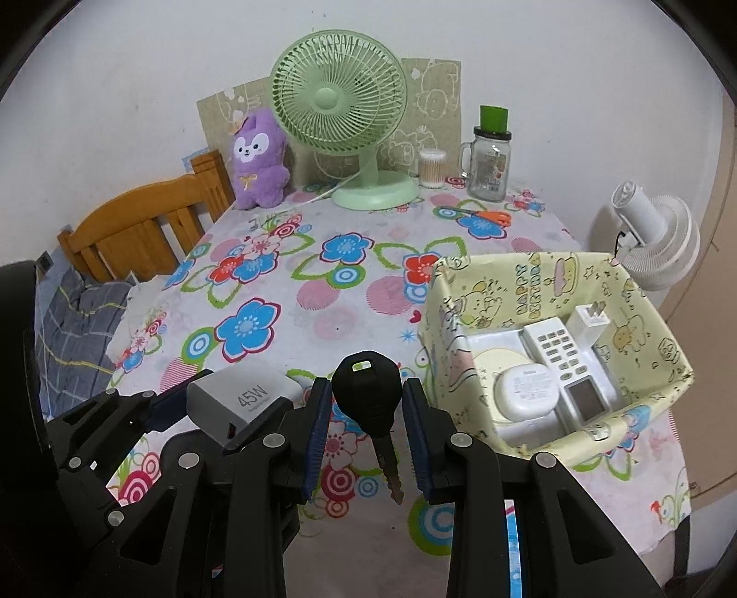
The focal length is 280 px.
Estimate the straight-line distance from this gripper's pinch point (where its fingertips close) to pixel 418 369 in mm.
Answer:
134

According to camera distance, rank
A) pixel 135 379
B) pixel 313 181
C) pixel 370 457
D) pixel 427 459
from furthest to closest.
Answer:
pixel 313 181
pixel 135 379
pixel 370 457
pixel 427 459

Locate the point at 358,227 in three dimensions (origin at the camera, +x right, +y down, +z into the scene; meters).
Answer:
(-0.013, -0.139, 0.438)

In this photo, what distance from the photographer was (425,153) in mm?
489

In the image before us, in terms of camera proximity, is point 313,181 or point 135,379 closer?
point 135,379

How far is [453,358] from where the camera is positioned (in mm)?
155

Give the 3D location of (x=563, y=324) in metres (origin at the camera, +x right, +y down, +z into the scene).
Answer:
(0.191, 0.010, 0.228)

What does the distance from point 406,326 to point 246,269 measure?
0.838ft

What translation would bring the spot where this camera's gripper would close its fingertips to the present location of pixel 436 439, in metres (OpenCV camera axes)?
(0.021, 0.002, -0.050)

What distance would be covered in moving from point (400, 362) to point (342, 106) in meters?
0.34

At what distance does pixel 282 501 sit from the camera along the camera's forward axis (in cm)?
6.6

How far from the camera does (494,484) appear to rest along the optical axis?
2.26 inches

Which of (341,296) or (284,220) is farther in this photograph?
(284,220)

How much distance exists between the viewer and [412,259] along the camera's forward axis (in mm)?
368

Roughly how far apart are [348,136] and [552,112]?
1.622 ft

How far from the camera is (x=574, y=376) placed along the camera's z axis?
19.1 cm

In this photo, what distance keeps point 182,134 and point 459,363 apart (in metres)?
0.78

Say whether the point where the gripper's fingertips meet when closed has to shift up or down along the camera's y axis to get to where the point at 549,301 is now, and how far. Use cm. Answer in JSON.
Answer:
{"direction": "up", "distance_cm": 4.9}

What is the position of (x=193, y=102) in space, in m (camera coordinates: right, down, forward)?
(-0.409, -0.504, 0.434)

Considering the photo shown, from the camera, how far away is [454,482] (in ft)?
0.21

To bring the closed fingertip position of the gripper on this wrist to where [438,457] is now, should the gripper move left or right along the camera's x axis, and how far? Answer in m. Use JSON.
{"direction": "right", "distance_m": 0.020}

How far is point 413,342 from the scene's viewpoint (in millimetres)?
275

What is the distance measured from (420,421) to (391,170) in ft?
2.03

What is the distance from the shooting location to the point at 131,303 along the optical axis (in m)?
0.48

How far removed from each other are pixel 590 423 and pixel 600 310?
0.11 metres

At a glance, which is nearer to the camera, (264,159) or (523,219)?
(523,219)

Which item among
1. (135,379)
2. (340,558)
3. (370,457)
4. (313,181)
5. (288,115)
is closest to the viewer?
(340,558)
